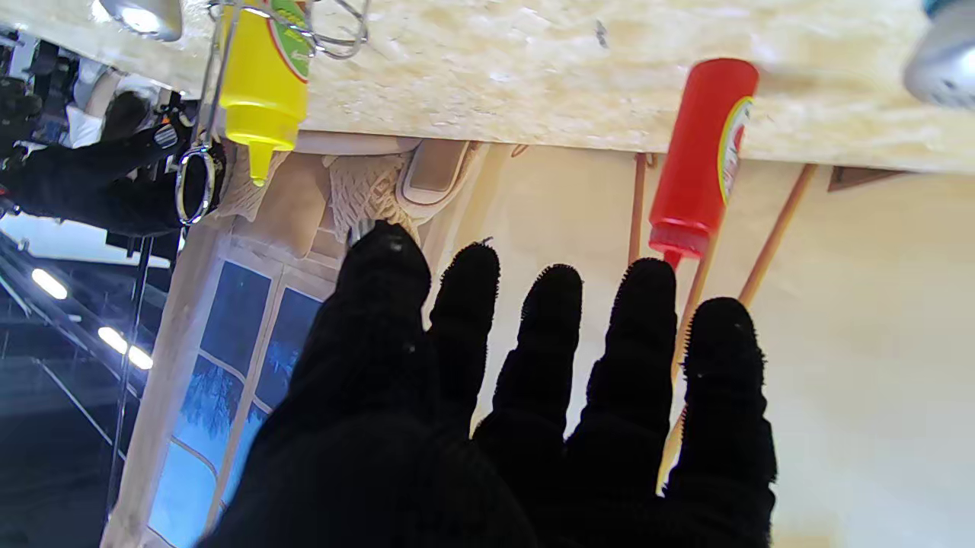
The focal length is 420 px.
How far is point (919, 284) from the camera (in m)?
0.368
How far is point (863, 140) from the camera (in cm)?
32.8
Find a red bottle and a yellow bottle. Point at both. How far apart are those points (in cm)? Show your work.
Red bottle: at (698, 173), depth ≈ 28.3 cm
Yellow bottle: at (265, 78), depth ≈ 23.3 cm
Difference across the image ≈ 27.3 cm
Depth difference = 28.3 - 23.3 = 5.0 cm
Total distance = √(difference across the image² + depth difference²) = √(27.3² + 5.0²) = 27.8 cm
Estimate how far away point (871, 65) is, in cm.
24.2
